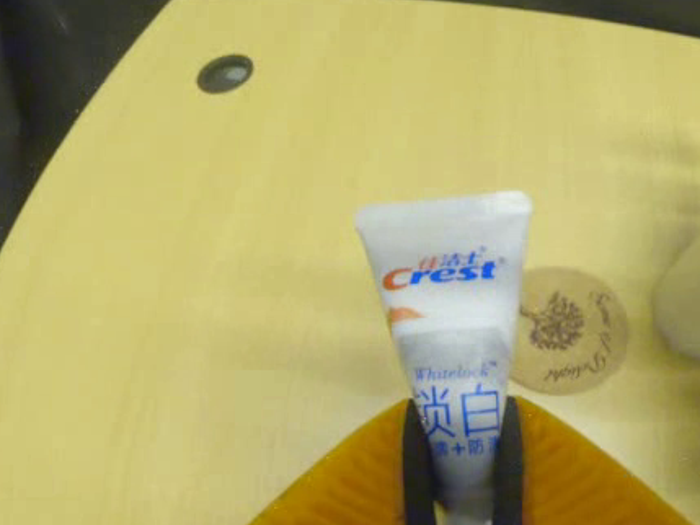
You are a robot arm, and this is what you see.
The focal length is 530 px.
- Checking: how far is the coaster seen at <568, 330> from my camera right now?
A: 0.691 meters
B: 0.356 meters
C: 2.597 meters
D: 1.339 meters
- B
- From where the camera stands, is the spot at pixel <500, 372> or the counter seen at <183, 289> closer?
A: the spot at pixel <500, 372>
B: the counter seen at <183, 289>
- A
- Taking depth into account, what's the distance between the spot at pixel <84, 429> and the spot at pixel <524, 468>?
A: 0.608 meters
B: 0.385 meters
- B
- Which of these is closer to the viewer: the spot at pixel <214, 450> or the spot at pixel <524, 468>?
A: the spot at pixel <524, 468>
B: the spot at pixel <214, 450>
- A
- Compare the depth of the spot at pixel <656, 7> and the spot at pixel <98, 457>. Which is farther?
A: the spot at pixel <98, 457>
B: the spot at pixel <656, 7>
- B
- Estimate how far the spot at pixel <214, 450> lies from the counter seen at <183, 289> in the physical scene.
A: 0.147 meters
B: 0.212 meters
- A
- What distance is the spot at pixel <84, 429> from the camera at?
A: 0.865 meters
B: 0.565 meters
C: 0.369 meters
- C
